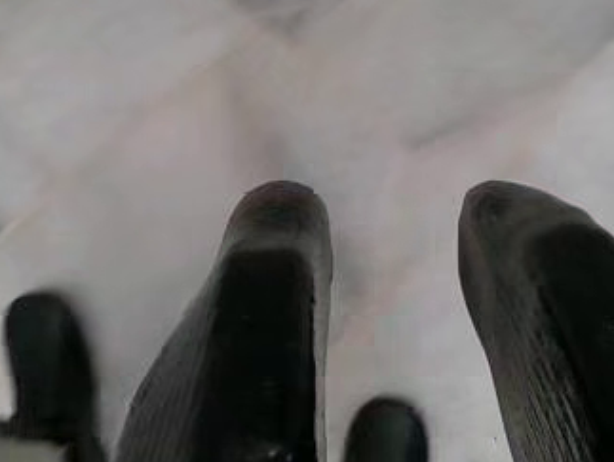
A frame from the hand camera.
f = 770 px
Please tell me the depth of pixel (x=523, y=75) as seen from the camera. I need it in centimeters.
approx. 67.5 centimeters
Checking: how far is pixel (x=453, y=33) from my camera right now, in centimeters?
approx. 68.3 centimeters
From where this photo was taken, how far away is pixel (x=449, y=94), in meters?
approx. 0.678 meters
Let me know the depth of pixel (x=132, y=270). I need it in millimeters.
approx. 703 millimeters
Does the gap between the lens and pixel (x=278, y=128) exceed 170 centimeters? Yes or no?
no
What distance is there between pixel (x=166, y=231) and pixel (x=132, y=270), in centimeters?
approx. 4.7 centimeters
